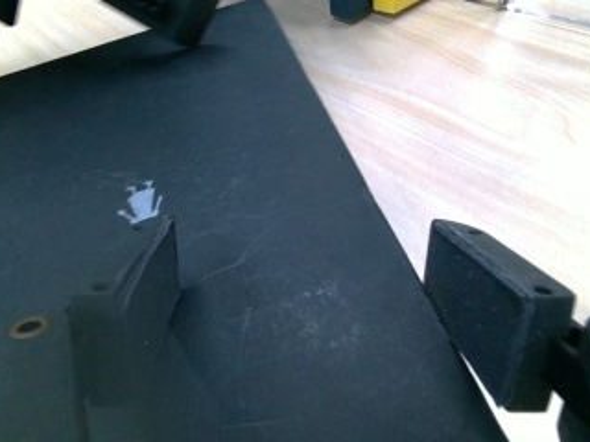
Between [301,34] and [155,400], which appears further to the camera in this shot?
[301,34]

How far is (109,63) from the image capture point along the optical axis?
192 mm

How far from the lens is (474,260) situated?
0.079 m

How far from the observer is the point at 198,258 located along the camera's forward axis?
11.0 cm

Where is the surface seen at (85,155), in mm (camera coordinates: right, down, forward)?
(-85, -27, 156)

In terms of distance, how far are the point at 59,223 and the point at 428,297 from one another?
0.382ft

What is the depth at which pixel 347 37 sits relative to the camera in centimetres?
21.8

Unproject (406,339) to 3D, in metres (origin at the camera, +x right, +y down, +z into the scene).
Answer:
(0.025, 0.027, 0.091)

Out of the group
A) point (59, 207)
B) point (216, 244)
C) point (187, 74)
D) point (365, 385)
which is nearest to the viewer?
point (365, 385)

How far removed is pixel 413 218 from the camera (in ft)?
0.501

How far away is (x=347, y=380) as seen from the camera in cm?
8.6

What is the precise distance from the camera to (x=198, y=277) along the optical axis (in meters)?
0.105

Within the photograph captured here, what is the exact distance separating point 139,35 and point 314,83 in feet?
0.314

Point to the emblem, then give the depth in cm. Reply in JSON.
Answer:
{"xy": [139, 205], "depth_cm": 13.1}

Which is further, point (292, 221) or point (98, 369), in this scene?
point (292, 221)

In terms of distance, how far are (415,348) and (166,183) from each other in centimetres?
9.5

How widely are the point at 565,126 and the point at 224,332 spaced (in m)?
0.158

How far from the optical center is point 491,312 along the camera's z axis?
0.075m
